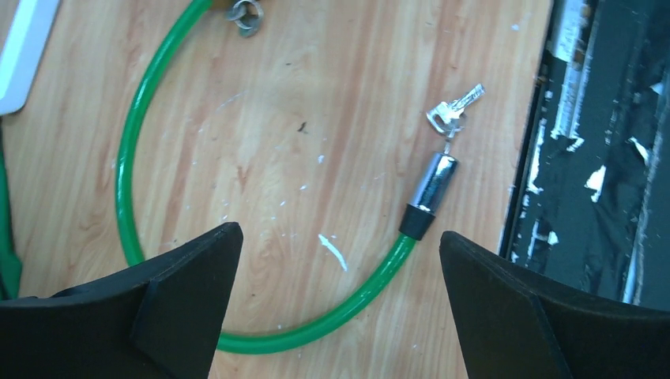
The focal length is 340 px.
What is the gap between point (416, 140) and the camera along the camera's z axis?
0.244 meters

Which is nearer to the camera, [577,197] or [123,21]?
[577,197]

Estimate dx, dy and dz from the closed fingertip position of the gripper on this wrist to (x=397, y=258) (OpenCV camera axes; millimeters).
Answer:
(38, 26, 80)

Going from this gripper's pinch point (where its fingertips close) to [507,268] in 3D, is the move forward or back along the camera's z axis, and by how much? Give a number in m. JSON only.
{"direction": "back", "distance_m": 0.050}

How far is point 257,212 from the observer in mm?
277

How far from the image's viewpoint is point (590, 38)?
8.53 inches

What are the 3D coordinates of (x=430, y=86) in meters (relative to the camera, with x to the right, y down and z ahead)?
(0.065, -0.076, 0.244)

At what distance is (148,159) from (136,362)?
285 mm

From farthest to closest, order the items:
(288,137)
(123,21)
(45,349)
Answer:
(123,21) > (288,137) > (45,349)

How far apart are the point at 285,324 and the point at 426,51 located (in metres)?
0.230

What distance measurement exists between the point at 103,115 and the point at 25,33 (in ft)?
0.441

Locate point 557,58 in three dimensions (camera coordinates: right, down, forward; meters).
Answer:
(0.142, -0.088, 0.221)

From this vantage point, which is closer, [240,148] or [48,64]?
[240,148]

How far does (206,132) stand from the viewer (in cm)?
30.0

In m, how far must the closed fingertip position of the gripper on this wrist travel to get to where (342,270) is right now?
0.109

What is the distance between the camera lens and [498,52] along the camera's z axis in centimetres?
23.3

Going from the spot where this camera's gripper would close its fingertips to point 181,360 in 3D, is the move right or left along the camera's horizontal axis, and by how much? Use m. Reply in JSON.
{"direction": "left", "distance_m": 0.045}

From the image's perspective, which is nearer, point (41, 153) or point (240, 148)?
point (240, 148)

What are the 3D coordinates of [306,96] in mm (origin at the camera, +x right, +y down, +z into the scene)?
(-27, -77, 274)

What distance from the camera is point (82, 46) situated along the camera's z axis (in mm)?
361

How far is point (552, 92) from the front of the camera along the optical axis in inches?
8.67

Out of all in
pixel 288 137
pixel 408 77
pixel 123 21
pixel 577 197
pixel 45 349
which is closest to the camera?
pixel 45 349

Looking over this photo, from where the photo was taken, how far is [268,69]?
28.7 cm

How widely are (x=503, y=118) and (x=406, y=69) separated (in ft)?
0.254

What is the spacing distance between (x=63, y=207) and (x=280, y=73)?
26.8cm

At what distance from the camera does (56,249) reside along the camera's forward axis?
343 millimetres

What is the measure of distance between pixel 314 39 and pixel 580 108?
0.651ft
